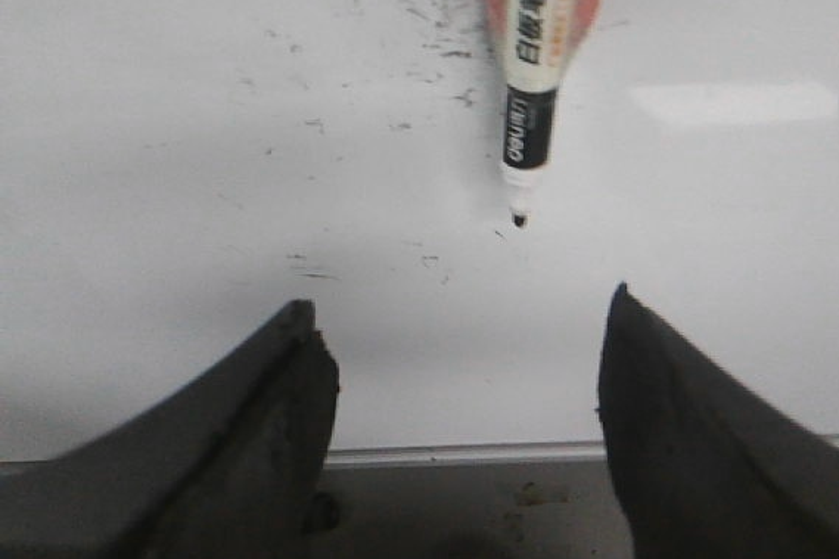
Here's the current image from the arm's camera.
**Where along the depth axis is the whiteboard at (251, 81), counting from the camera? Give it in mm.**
Roughly 223 mm.

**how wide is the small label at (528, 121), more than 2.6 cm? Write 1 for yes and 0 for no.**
0

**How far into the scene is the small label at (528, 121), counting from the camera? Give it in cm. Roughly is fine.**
20 cm or so.

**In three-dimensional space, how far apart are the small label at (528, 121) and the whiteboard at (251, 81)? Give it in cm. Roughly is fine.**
9 cm or so.

